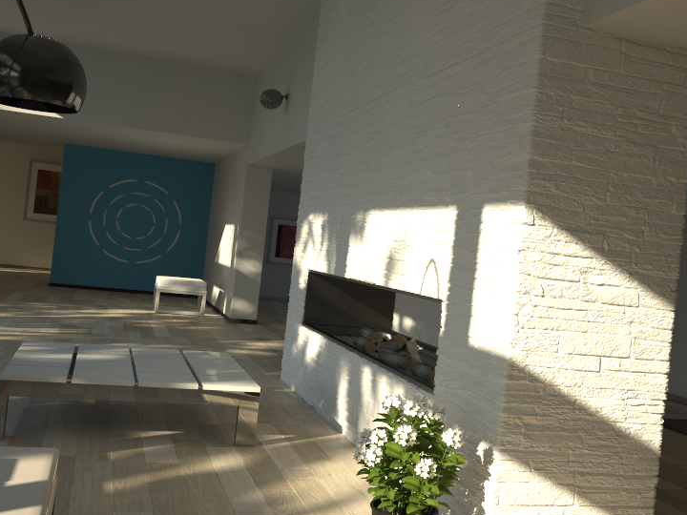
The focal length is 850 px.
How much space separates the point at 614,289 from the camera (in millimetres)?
3107

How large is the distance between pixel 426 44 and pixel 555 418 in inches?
78.9

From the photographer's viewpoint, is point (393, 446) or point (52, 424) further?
point (52, 424)

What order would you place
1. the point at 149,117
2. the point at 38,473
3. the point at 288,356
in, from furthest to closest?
1. the point at 149,117
2. the point at 288,356
3. the point at 38,473

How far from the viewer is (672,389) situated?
758 centimetres

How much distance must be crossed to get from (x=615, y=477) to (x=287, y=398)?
3.02 meters

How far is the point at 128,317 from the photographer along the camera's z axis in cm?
994

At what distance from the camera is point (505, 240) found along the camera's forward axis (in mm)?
3092

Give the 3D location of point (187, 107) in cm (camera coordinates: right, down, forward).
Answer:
(-187, -180, 1025)

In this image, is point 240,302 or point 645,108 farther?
point 240,302

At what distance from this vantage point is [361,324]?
6229 millimetres

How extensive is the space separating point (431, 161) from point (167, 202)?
10.2 metres

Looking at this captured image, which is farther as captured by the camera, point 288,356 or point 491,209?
point 288,356

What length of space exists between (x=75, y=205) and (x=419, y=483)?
1136cm

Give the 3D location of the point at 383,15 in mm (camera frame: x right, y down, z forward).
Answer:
(231, -1409, 4910)

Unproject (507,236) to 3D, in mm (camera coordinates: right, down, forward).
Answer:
(603, -79, 3089)

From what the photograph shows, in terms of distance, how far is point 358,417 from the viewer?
4.61 meters

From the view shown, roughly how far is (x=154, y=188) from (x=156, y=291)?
2819 millimetres

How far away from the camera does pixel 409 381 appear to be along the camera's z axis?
3.93 metres

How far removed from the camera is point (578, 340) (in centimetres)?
307

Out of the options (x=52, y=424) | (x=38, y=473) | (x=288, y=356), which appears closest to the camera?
(x=38, y=473)

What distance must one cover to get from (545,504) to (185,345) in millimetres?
5370

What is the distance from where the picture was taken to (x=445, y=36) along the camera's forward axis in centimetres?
391
